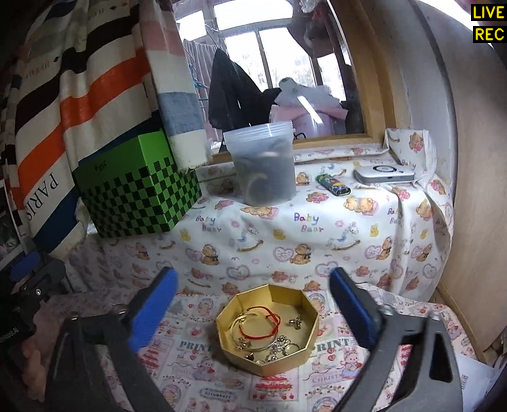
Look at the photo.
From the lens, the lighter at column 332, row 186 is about 25 cm away.
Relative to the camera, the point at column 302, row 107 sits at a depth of 35 cm.
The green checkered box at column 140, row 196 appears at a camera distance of 22 cm.
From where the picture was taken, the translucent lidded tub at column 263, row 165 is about 23 cm away.
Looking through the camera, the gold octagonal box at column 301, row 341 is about 20 cm away.
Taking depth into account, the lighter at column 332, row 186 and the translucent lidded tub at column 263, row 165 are 10 cm apart.
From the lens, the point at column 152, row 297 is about 7 cm away.
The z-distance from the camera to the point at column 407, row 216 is 20 cm.
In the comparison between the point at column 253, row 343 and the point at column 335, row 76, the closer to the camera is the point at column 253, row 343.
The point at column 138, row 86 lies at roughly 26 cm from the camera.
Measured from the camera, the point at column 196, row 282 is 31 cm away.
